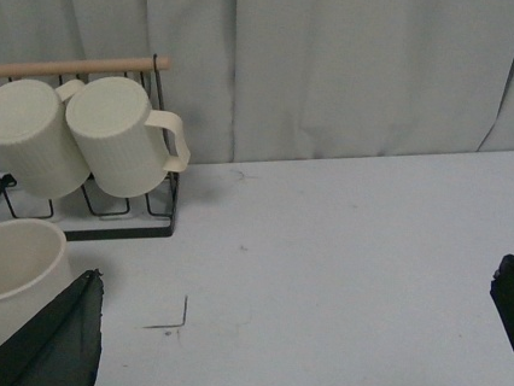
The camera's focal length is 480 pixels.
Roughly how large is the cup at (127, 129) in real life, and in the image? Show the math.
Physical size ≈ 11.6 cm
Edges: (103, 79), (155, 186)
Size in the image = √((155 − 103)² + (186 − 79)²) = 119 px
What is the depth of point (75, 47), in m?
0.538
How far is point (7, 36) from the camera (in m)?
0.524
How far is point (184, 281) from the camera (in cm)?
46.0
